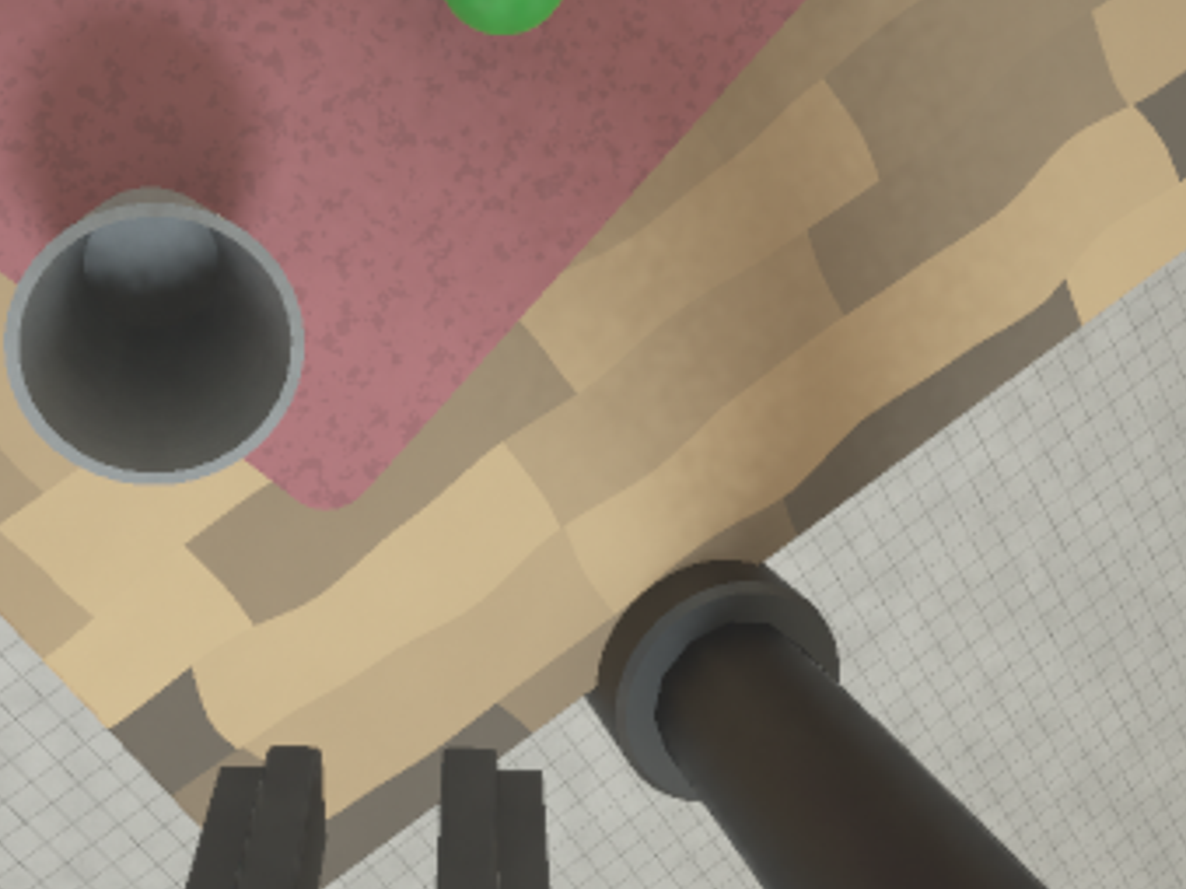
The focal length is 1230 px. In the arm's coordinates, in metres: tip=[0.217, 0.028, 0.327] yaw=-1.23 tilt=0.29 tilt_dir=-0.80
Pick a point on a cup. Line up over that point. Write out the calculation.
Cup: at (155, 341)
Spot straight below the gripper: (225, 306)
Gap right in the image: about -0.021 m
Gap up in the image: about -0.013 m
Image right, in the arm's axes = (cos(yaw), sin(yaw)) = (cos(-1.23), sin(-1.23)) = (0.334, -0.942)
Image up, in the arm's axes = (-sin(yaw), cos(yaw)) = (0.942, 0.334)
Move = gap right * image right + gap up * image up = -0.021 * (0.334, -0.942) + (-0.013) * (0.942, 0.334) = (-0.019, 0.015) m
Target = tip + move = (0.217, 0.028) + (-0.019, 0.015) = (0.198, 0.043) m
Length of the move = sqrt((-0.019)^2 + 0.015^2) = 0.024 m
Lined up to begin with (within 0.02 m)? 0.024 >= 0.02, so no
